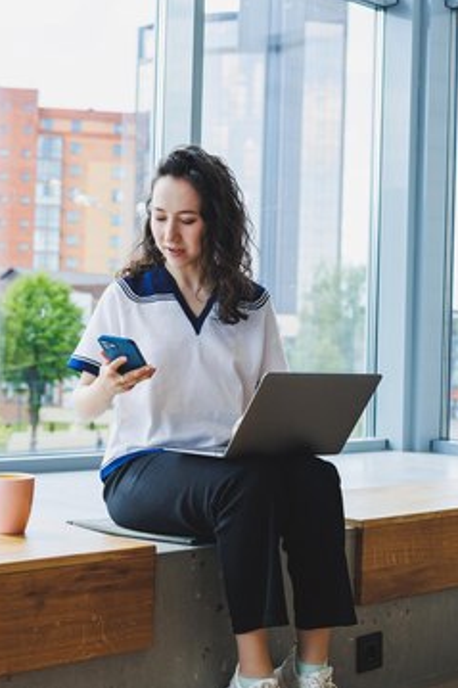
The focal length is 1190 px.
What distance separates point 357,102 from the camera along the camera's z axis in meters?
5.16

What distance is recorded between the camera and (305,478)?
2332mm

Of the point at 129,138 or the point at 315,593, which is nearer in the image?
the point at 315,593

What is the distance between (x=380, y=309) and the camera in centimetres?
522

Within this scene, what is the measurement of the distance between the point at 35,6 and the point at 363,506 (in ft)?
6.91

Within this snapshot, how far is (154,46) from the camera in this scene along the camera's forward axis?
4335 millimetres

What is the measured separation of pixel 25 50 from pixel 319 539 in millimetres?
2338

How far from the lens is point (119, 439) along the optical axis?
2.52 meters

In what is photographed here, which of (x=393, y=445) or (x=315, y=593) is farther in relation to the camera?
(x=393, y=445)

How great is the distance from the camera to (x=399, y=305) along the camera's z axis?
16.8ft

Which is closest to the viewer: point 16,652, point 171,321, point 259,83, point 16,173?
point 16,652

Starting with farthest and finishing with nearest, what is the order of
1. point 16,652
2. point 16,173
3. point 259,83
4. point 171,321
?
point 259,83
point 16,173
point 171,321
point 16,652

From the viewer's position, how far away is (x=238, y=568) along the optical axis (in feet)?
7.37

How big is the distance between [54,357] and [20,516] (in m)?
1.77

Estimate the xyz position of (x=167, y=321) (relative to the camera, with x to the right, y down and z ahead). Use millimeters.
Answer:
(-129, -48, 2503)

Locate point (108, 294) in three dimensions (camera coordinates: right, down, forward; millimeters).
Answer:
(-256, -106, 2532)

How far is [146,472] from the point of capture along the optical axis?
7.93 ft

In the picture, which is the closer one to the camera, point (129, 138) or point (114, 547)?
point (114, 547)

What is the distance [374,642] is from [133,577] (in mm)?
784

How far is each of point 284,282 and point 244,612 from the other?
272 centimetres

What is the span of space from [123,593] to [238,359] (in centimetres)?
56

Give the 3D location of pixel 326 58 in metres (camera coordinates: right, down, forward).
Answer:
(0.41, -1.21, 5.02)

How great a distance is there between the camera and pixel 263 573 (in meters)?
2.26
